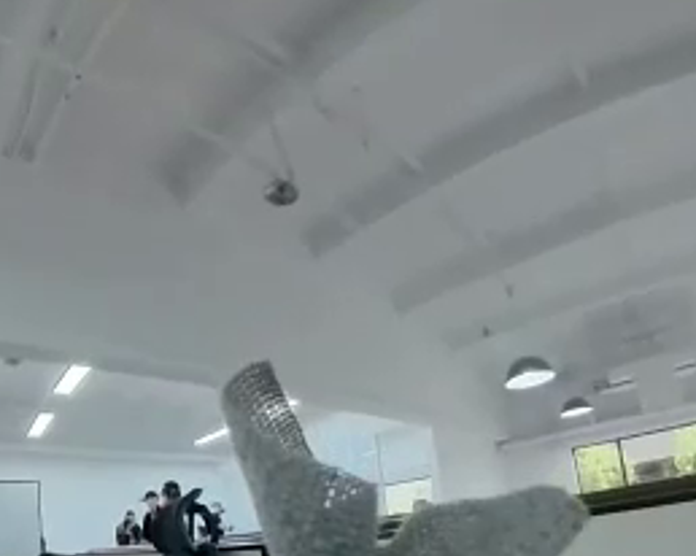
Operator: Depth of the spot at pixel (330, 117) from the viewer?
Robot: 278.5 cm
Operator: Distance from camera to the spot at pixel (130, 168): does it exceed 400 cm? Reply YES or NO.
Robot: NO
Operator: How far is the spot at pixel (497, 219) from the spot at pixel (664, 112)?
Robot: 174.5 cm
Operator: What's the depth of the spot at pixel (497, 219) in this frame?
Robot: 401.6 cm
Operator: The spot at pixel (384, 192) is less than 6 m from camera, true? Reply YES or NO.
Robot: YES
